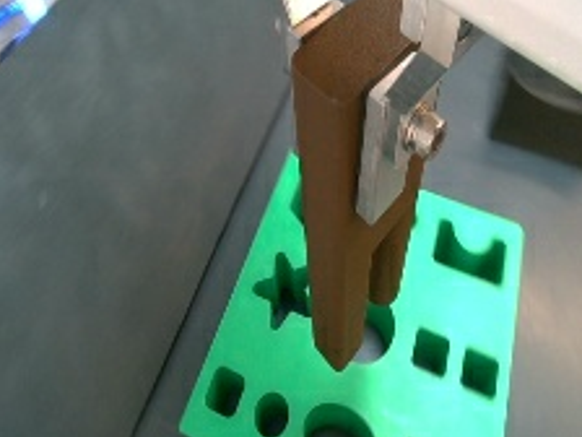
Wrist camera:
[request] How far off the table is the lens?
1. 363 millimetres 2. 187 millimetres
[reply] 1
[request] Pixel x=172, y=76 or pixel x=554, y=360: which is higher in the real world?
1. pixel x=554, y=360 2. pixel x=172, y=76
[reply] 2
